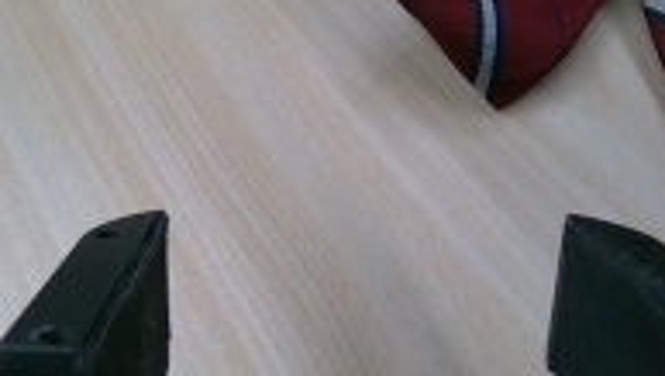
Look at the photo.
Q1. From the camera, how far is the spot at (43, 277)? Report lengths in cm. Leave out the unit.
A1. 18.1

Q2. Let me know the depth of the spot at (129, 160). Report lengths in cm. Leave out the unit.
A2. 19.1

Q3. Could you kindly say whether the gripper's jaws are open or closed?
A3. The gripper's jaws are open.

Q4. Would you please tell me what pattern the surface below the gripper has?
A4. It has a pale, streaky wood-grain pattern.

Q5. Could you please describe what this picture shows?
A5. Two black gripper fingers are seen over a light wood-grain surface, with dark red striped fabric, which looks like a necktie, near the upper right corner.

